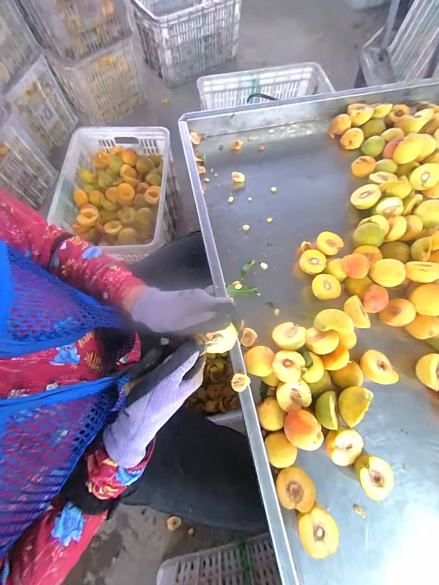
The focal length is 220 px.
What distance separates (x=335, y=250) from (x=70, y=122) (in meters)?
1.485

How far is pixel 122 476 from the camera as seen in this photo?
0.234 metres

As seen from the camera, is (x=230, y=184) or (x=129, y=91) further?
(x=129, y=91)

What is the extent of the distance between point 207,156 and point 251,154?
0.118 metres

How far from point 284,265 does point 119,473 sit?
0.451m

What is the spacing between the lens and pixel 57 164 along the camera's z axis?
1204 mm

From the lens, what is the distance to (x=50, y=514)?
22.6 cm

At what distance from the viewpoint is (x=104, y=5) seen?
2.810ft

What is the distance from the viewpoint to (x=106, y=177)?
0.857 m

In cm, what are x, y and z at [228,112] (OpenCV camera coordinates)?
(2.3, -47.7, 58.4)

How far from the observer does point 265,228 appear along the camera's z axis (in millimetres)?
535

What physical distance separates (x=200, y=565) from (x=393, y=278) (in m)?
0.883

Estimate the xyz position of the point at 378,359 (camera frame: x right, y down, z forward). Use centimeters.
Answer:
(29.8, 12.6, 41.5)

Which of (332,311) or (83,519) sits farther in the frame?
(332,311)

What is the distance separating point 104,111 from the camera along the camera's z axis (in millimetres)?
1159

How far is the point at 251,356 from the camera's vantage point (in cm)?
41.7

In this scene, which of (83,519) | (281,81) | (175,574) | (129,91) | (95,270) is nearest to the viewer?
(83,519)

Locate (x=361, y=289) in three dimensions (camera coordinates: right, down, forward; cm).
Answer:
(29.4, -0.5, 45.8)

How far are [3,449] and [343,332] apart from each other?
0.453 m

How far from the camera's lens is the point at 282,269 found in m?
0.502

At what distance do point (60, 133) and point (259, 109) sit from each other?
1133 millimetres

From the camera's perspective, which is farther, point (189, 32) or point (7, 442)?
point (189, 32)

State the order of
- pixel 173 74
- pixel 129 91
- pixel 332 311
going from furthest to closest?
1. pixel 173 74
2. pixel 129 91
3. pixel 332 311
